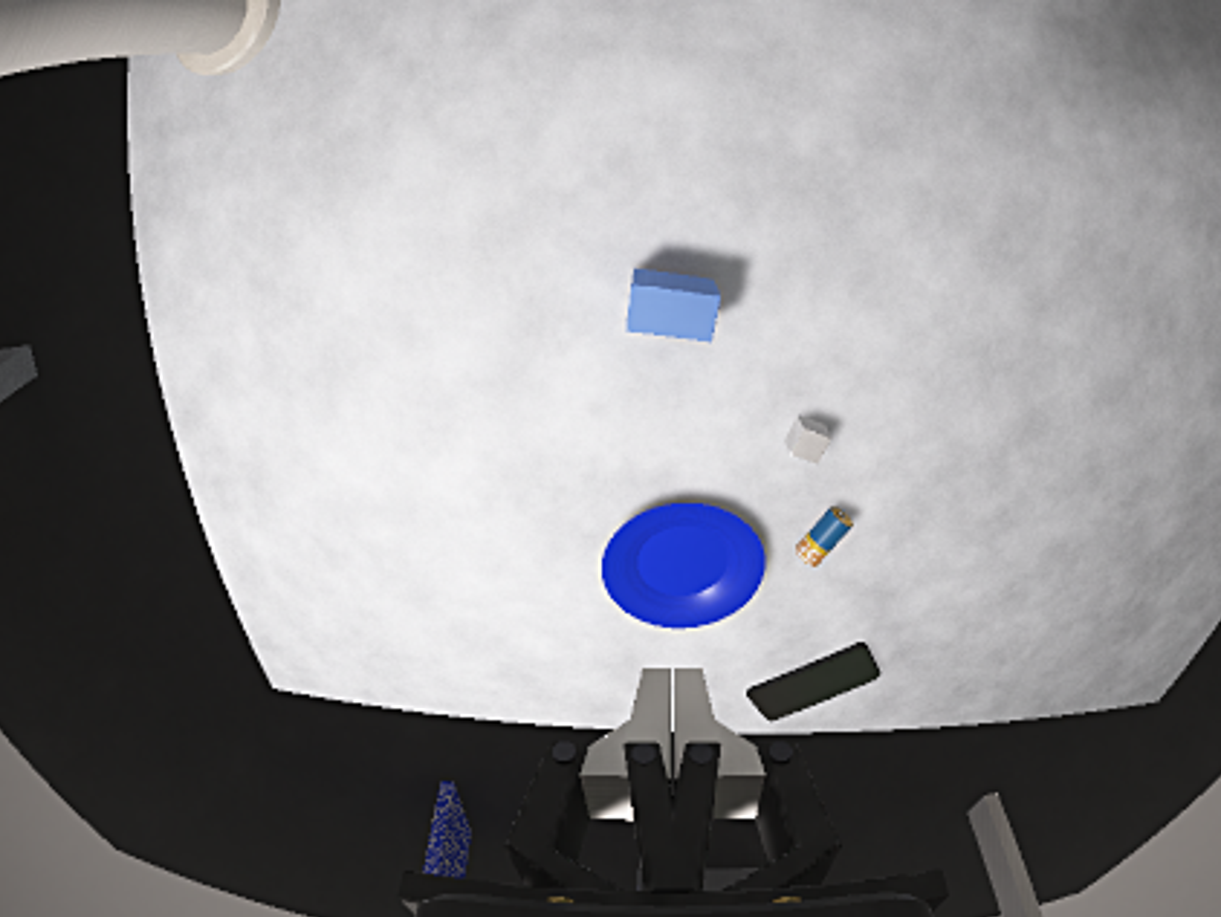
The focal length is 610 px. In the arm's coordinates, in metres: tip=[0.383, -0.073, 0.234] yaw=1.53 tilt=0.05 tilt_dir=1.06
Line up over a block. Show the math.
Block: pixel (672, 305)
Going straight down, the gripper lands at: (654, 317)
Gap right in the picture ≈ 0.011 m
Gap up in the picture ≈ 0.008 m
Picture right, in the arm's axes = (cos(yaw), sin(yaw)) = (cos(1.53), sin(1.53)) = (0.041, 0.999)
Picture up, in the arm's axes = (-sin(yaw), cos(yaw)) = (-0.999, 0.041)
Move = gap right × picture right + gap up × picture up = 0.011 × (0.041, 0.999) + 0.008 × (-0.999, 0.041) = (-0.008, 0.011) m
Goal = tip + move = (0.383, -0.073) + (-0.008, 0.011) = (0.375, -0.062) m
Distance to move = √((-0.008)² + 0.011²) = 0.014 m
Lined up before the move (within 0.02 m)? 0.014 < 0.02, so yes
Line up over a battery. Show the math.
Battery: pixel (823, 536)
Going straight down, the gripper lands at: (654, 317)
Gap right in the picture ≈ 0.140 m
Gap up in the picture ≈ -0.195 m
Picture right, in the arm's axes = (cos(yaw), sin(yaw)) = (cos(1.53), sin(1.53)) = (0.041, 0.999)
Picture up, in the arm's axes = (-sin(yaw), cos(yaw)) = (-0.999, 0.041)
Move = gap right × picture right + gap up × picture up = 0.140 × (0.041, 0.999) + (-0.195) × (-0.999, 0.041) = (0.201, 0.132) m
Goal = tip + move = (0.383, -0.073) + (0.201, 0.132) = (0.584, 0.059) m
Distance to move = √(0.201² + 0.132²) = 0.240 m
Lined up before the move (within 0.02 m)? 0.240 ≥ 0.02, so no
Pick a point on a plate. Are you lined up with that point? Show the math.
Plate: pixel (684, 565)
Going straight down, the gripper lands at: (654, 317)
Gap right in the picture ≈ 0.024 m
Gap up in the picture ≈ -0.238 m
Picture right, in the arm's axes = (cos(yaw), sin(yaw)) = (cos(1.53), sin(1.53)) = (0.041, 0.999)
Picture up, in the arm's axes = (-sin(yaw), cos(yaw)) = (-0.999, 0.041)
Move = gap right × picture right + gap up × picture up = 0.024 × (0.041, 0.999) + (-0.238) × (-0.999, 0.041) = (0.239, 0.014) m
Goal = tip + move = (0.383, -0.073) + (0.239, 0.014) = (0.622, -0.059) m
Distance to move = √(0.239² + 0.014²) = 0.239 m
Lined up (within 0.02 m)? 0.239 ≥ 0.02, so no
